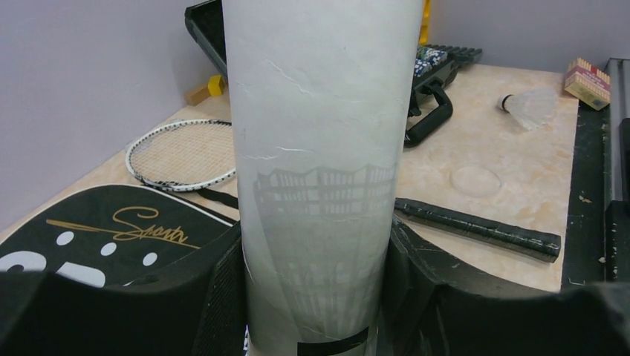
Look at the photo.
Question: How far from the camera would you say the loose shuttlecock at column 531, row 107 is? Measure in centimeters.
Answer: 48.2 cm.

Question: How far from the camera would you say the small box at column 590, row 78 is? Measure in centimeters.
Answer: 54.0 cm.

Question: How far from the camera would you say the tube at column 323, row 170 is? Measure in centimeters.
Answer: 8.2 cm.

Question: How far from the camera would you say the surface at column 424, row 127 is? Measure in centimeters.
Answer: 50.2 cm.

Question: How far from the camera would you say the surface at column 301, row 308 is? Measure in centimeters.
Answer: 9.8 cm.

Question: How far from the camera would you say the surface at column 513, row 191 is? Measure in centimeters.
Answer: 41.2 cm.

